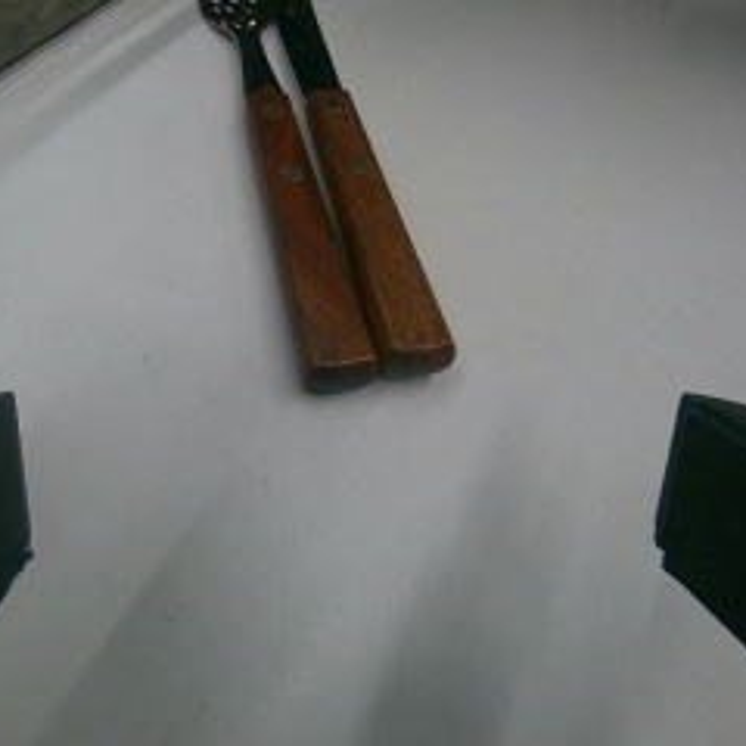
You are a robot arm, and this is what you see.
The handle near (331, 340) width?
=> 1.4 centimeters
